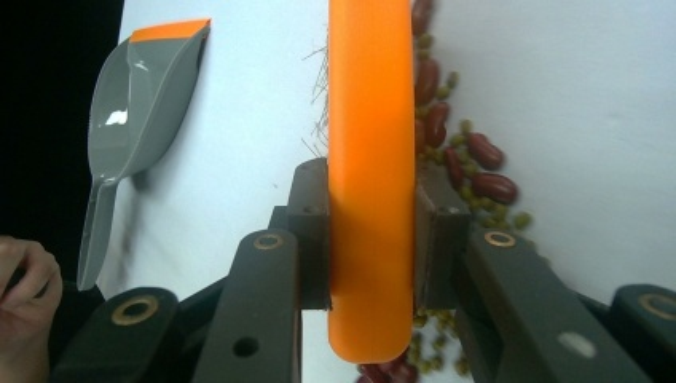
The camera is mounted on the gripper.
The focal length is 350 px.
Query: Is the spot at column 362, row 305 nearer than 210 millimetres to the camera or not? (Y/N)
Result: Y
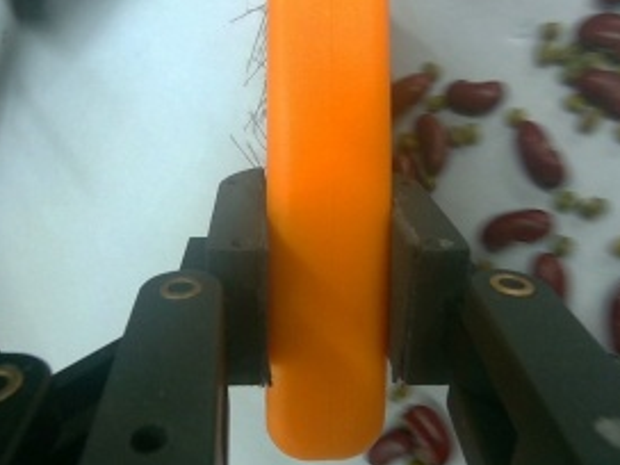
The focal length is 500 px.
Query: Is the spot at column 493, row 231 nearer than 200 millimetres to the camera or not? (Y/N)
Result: Y
